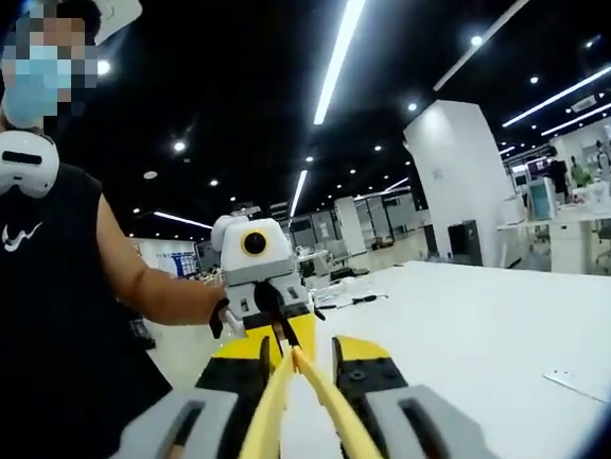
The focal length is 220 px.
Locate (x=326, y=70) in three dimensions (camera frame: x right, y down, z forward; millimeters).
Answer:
(188, -1414, 1619)

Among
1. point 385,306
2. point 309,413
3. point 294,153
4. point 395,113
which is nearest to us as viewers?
point 309,413

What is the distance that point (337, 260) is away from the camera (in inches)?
220.97

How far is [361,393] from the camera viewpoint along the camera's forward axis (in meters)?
0.06

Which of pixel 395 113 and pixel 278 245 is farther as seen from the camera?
pixel 395 113

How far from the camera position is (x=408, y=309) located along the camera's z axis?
87.9 centimetres

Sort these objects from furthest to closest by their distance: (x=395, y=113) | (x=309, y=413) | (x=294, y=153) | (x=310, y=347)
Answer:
1. (x=294, y=153)
2. (x=395, y=113)
3. (x=309, y=413)
4. (x=310, y=347)

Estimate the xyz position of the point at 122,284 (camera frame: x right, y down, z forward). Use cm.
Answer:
(-34.9, 10.0, 31.1)

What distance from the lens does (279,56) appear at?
1.65 metres

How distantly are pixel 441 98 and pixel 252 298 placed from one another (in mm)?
3636

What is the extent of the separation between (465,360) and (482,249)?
2511mm

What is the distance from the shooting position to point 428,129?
2.67m

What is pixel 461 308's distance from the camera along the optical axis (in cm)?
68.5

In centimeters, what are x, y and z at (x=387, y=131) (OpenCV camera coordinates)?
(141.7, -170.6, 341.9)

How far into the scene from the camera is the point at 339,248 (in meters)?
5.67

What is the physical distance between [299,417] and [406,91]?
10.996ft

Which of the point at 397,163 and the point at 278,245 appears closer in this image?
the point at 278,245

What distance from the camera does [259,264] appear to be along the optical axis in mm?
225

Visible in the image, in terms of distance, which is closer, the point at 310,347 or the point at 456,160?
the point at 310,347

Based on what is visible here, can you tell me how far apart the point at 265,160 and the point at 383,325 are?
345.1 cm

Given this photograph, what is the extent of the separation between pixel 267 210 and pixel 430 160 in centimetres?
383.2

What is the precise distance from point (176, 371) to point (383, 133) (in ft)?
15.50

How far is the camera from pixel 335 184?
16.610 ft
